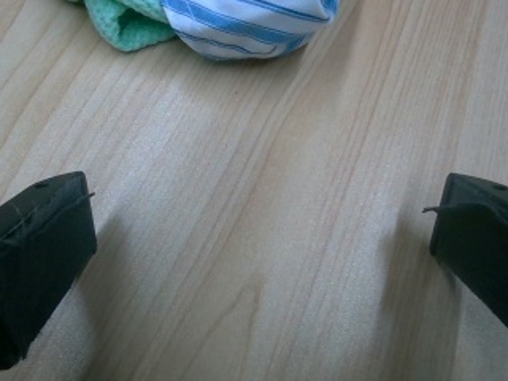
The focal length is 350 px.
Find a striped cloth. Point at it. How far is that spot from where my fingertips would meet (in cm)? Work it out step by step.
Where the fingertips would meet: pixel (267, 196), depth ≈ 11.2 cm
Striped cloth: pixel (232, 29), depth ≈ 10.0 cm
Ahead = object depth - fingertip depth = 10.0 - 11.2 = -1.2 cm
Right of the fingertips ≈ -1.1 cm
Down from the fingertips ≈ -4.9 cm
Straight-line distance = √(ahead² + right² + down²) = √((-1.2)² + (-1.1)² + (-4.9)²) = 5.2 cm
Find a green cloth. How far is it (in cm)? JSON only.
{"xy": [130, 21], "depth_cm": 12.2}
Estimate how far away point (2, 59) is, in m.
0.12
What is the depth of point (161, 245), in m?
0.10
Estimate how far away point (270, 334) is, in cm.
8.9
